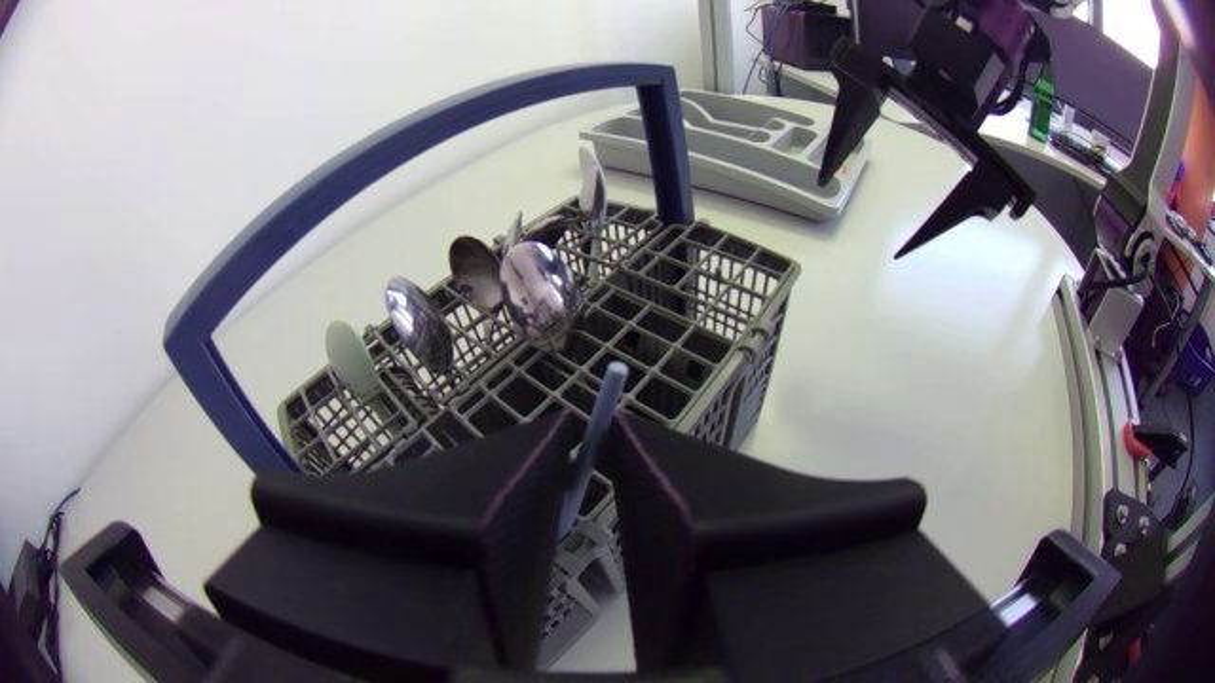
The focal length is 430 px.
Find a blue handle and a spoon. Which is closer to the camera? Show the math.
Blue handle: pixel (490, 101), depth ~ 11.2 cm
Spoon: pixel (542, 296), depth ~ 15.4 cm
Depths: 11.2 < 15.4
Answer: blue handle
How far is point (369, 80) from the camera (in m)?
0.521
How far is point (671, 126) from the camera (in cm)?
17.8
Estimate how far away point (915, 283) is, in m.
0.326
